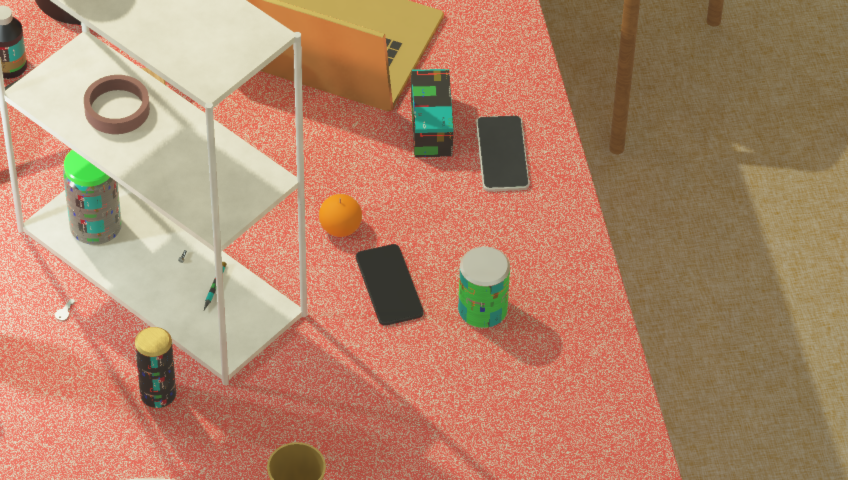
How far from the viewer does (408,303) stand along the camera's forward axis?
439.7 cm

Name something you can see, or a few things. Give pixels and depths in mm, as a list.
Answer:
- phone (502,153): 4586 mm
- laptop (353,47): 4518 mm

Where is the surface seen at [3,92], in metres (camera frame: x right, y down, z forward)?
(-0.606, -0.213, 4.234)

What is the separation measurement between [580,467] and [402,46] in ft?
2.781

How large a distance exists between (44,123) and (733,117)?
168.0cm

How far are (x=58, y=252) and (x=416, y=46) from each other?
0.691 m

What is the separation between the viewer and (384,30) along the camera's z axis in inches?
186.67

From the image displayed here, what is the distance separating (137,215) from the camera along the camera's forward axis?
176.81 inches

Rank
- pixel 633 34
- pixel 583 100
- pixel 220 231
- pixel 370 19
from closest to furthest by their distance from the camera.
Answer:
pixel 220 231 → pixel 370 19 → pixel 633 34 → pixel 583 100

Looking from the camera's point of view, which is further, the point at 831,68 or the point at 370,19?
the point at 831,68

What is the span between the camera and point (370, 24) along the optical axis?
4.749 meters

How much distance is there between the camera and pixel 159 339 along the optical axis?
4190 millimetres

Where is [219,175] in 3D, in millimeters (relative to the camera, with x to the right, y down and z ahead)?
(-289, -91, 4151)

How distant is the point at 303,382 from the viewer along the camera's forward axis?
169.78 inches

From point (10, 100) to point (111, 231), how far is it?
30.3 cm

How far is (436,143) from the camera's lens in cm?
456.5

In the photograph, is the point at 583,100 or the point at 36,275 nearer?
the point at 36,275

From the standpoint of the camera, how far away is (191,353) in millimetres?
4331
